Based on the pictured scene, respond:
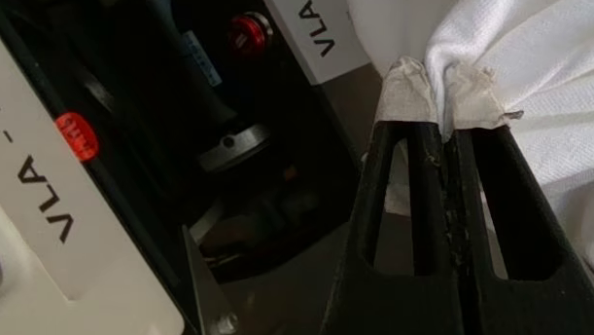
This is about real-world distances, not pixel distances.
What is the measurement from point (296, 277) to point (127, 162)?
215 millimetres

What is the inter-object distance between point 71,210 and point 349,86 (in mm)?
174

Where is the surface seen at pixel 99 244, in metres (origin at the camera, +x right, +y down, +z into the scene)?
(-0.076, 0.029, 0.265)

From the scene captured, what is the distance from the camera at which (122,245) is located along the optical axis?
0.276 meters

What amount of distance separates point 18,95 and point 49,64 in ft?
0.075

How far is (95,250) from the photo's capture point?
26.1cm

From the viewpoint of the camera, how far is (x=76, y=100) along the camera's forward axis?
280 mm

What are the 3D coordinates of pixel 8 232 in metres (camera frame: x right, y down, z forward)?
(-0.096, 0.021, 0.232)

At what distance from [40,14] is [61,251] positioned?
0.359ft

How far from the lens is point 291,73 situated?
0.398m

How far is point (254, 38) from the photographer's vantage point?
0.383 m

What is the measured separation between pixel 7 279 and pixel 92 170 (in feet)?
0.200

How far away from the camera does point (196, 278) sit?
31.3 cm

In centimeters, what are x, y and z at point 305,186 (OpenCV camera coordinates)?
(0.8, 1.2, 43.8)

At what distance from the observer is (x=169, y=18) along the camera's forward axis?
1.573 feet

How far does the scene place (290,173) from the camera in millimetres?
444

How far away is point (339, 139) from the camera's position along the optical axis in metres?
0.398

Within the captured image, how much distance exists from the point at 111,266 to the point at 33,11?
0.115 metres
